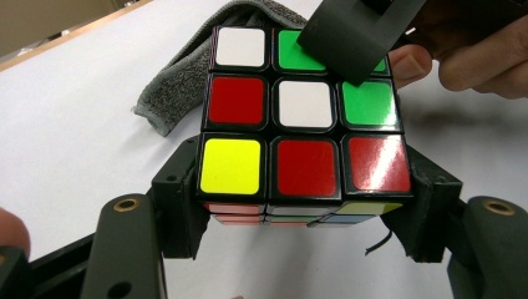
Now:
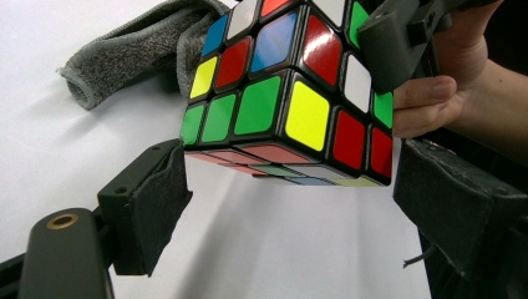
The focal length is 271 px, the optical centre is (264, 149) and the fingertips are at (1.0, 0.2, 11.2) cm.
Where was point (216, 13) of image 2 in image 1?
[262, 12]
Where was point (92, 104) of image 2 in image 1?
[166, 130]
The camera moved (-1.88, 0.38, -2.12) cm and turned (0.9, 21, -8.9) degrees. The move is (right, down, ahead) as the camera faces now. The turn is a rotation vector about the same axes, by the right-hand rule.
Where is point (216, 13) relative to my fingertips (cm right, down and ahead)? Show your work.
Match in image 1: (262, 12)
Lens distortion: small
Corrected for the turn = (262, 12) rotated by (-0.9, -21, 8.9) degrees = (182, 3)
Parallax in x = 182 - 216 = -34 px
Pixels from centre = 182 - 264 = -82 px
Depth = (focal length * move right - pixels from centre * move ahead) / parallax = (271 * (-1.88) - (-82) * (-2.12)) / (-34) = (-509.48 - 173.84) / (-34) = -683.32 / (-34) = 20.1 cm
Right of the camera = (x - centre x) * depth / focal length = (216 - 264) * 20.1 / 271 = -3.6 cm
Down from the camera = (y - centre y) * depth / focal length = (13 - 149) * 20.1 / 271 = -10.1 cm
Offset = (right, down, depth) - fingertips = (-3.6, -10.1, 20.1) - (1.0, 0.2, 11.2) = (-4.6, -10.3, 8.9) cm
Is that point where the fingertips would close? no
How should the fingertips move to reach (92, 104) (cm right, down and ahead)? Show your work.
Match in image 1: (166, 130)
Lens distortion: small
Corrected for the turn = (166, 130) rotated by (-0.9, -21, 8.9) degrees = (36, 103)
Parallax in x = 36 - 92 = -56 px
Pixels from centre = 36 - 264 = -228 px
Depth = (focal length * move right - pixels from centre * move ahead) / parallax = (271 * (-1.88) - (-228) * (-2.12)) / (-56) = (-509.48 - 483.36) / (-56) = -992.84 / (-56) = 17.7 cm
Right of the camera = (x - centre x) * depth / focal length = (92 - 264) * 17.7 / 271 = -11.2 cm
Down from the camera = (y - centre y) * depth / focal length = (104 - 149) * 17.7 / 271 = -2.9 cm
Offset = (right, down, depth) - fingertips = (-11.2, -2.9, 17.7) - (1.0, 0.2, 11.2) = (-12.2, -3.1, 6.5) cm
Is that point where the fingertips would close? no
